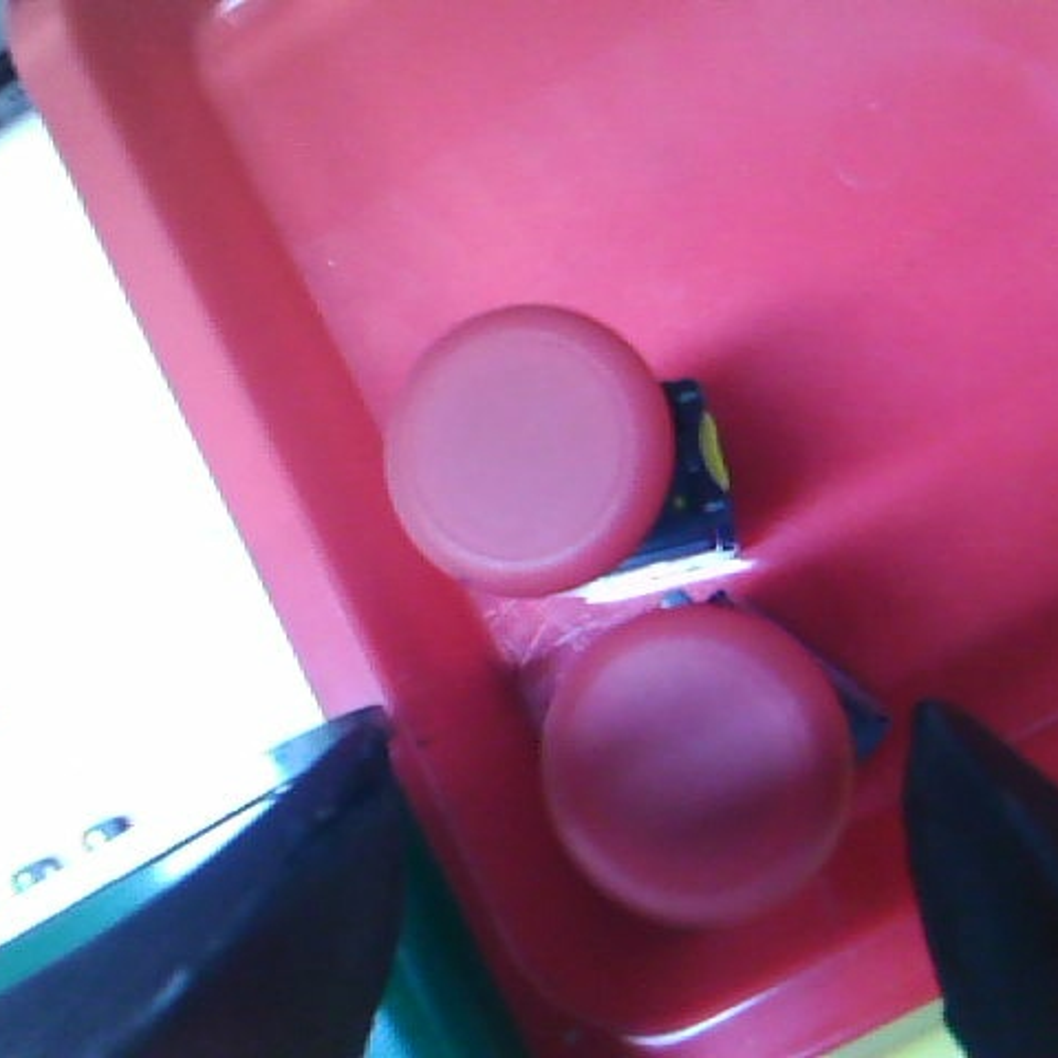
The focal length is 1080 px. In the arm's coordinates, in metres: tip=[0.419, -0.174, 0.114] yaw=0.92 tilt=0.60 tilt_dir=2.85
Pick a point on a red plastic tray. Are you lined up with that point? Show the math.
Red plastic tray: at (995, 270)
Going straight down, the gripper lands at: (670, 796)
Error right in the image ≈ 0.046 m
Error up in the image ≈ 0.085 m
Image right, in the arm's axes = (cos(yaw), sin(yaw)) = (cos(0.92), sin(0.92)) = (0.606, 0.796)
Image up, in the arm's axes = (-sin(yaw), cos(yaw)) = (-0.796, 0.606)
Move = error right × image right + error up × image up = 0.046 × (0.606, 0.796) + 0.085 × (-0.796, 0.606) = (-0.040, 0.088) m
New position = tip + move = (0.419, -0.174) + (-0.040, 0.088) = (0.379, -0.086) m
Length of the move = √((-0.040)² + 0.088²) = 0.097 m
Lined up (within 0.02 m)? 0.097 ≥ 0.02, so no
